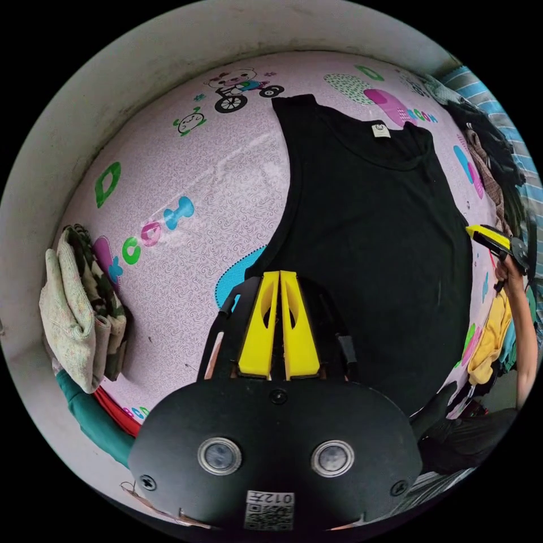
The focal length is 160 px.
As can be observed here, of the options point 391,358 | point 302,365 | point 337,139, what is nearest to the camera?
point 302,365

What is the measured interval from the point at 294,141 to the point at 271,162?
48 mm

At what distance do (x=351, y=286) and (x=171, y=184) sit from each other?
0.28 m

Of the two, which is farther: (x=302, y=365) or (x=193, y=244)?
(x=193, y=244)

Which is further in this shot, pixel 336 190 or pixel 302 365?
pixel 336 190

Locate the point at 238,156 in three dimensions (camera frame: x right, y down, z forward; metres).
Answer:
(-0.048, -0.157, 0.173)

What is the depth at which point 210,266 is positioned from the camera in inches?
7.36

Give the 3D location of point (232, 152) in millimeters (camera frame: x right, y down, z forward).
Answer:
(-56, -165, 172)

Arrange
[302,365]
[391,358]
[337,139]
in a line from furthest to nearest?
[391,358]
[337,139]
[302,365]

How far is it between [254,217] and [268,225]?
0.02 meters

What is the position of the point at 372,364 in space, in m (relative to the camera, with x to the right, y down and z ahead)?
(0.154, 0.139, 0.201)

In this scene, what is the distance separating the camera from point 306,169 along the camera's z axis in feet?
0.57

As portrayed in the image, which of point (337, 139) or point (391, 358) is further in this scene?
point (391, 358)

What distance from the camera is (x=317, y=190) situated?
0.18 metres

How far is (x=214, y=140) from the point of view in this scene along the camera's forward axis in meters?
0.17

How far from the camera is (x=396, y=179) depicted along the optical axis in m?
0.17

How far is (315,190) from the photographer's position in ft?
0.58

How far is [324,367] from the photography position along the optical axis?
6.2 cm

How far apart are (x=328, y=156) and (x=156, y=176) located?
24.8 cm

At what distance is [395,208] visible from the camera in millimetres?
178

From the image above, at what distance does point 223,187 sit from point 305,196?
0.10m

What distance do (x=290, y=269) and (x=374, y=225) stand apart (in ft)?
0.41

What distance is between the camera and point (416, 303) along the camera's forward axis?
0.19m
